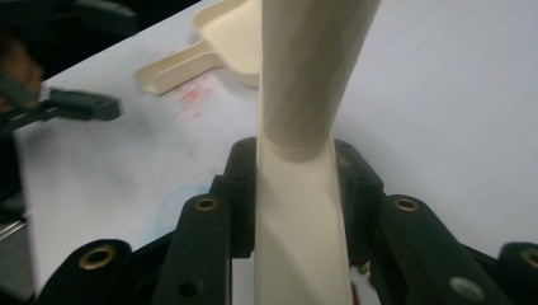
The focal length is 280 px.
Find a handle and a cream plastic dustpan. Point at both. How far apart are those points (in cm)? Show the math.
Handle: pixel (159, 76), depth ≈ 26.7 cm
Cream plastic dustpan: pixel (226, 23), depth ≈ 34.4 cm
Difference in the image plane ≈ 10.3 cm
Depth difference = 34.4 − 26.7 = 7.7 cm
Distance = √(difference in the image plane² + depth difference²) = √(10.3² + 7.7²) = 12.9 cm
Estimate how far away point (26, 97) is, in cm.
16.8
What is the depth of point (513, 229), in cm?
14.8
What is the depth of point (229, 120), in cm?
24.2
